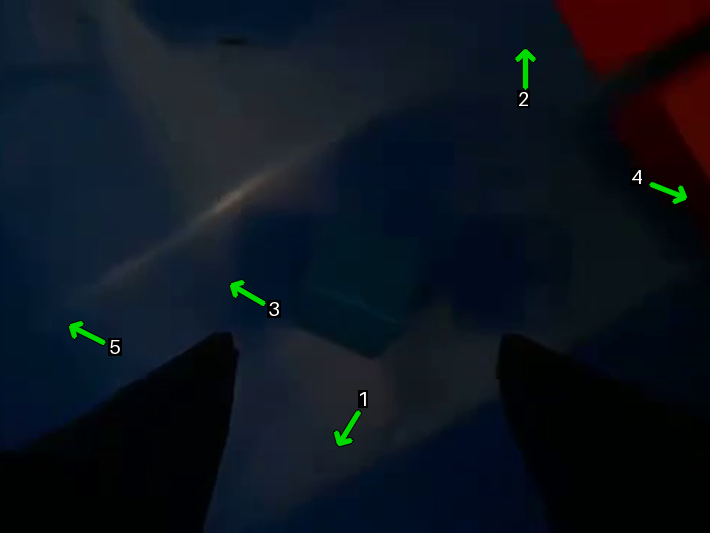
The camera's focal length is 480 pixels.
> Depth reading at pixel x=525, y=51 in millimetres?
141 millimeters
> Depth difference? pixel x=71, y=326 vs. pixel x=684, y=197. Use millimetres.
25 millimeters
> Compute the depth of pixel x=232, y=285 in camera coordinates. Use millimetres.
159 millimeters
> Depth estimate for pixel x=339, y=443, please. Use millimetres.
166 millimeters
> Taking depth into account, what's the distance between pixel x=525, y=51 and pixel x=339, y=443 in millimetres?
136 millimeters
